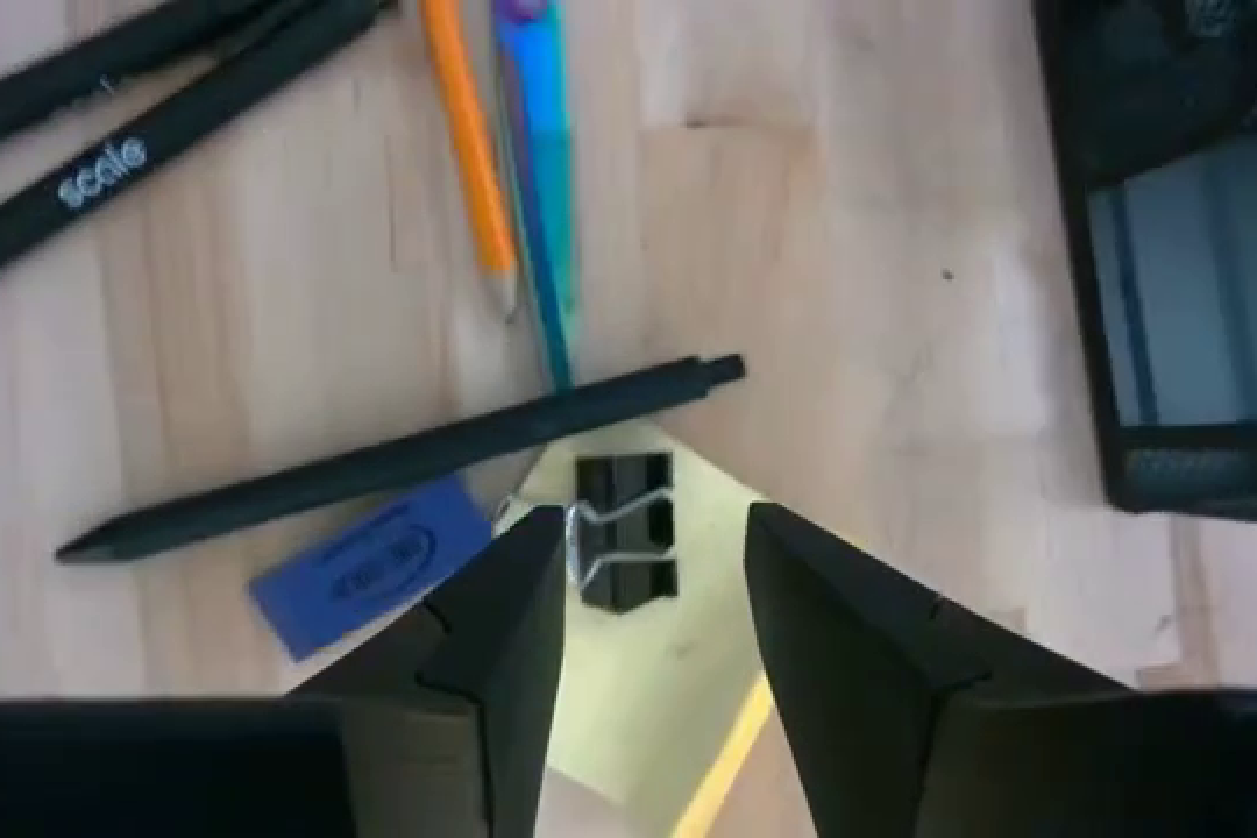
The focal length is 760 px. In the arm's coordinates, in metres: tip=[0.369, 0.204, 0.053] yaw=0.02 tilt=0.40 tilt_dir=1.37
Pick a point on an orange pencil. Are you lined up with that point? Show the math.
Orange pencil: pixel (459, 103)
Going straight down, the gripper lands at: (626, 510)
Offset right in the picture: about -0.036 m
Offset up in the picture: about 0.088 m
Picture right, in the arm's axes = (cos(yaw), sin(yaw)) = (cos(0.02), sin(0.02)) = (1.000, 0.020)
Picture up, in the arm's axes = (-sin(yaw), cos(yaw)) = (-0.020, 1.000)
Move = offset right * picture right + offset up * picture up = -0.036 * (1.000, 0.020) + 0.088 * (-0.020, 1.000) = (-0.038, 0.087) m
Target = tip + move = (0.369, 0.204) + (-0.038, 0.087) = (0.331, 0.291) m
Distance to move = sqrt((-0.038)^2 + 0.087^2) = 0.095 m
Lined up (within 0.02 m)? 0.095 >= 0.02, so no
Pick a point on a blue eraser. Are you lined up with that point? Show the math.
Blue eraser: pixel (348, 580)
Going straight down, the gripper lands at: (626, 510)
Offset right in the picture: about -0.059 m
Offset up in the picture: about -0.014 m
Picture right, in the arm's axes = (cos(yaw), sin(yaw)) = (cos(0.02), sin(0.02)) = (1.000, 0.020)
Picture up, in the arm's axes = (-sin(yaw), cos(yaw)) = (-0.020, 1.000)
Move = offset right * picture right + offset up * picture up = -0.059 * (1.000, 0.020) + (-0.014) * (-0.020, 1.000) = (-0.059, -0.015) m
Target = tip + move = (0.369, 0.204) + (-0.059, -0.015) = (0.310, 0.189) m
Distance to move = sqrt((-0.059)^2 + (-0.015)^2) = 0.061 m
Lined up (within 0.02 m)? 0.061 >= 0.02, so no
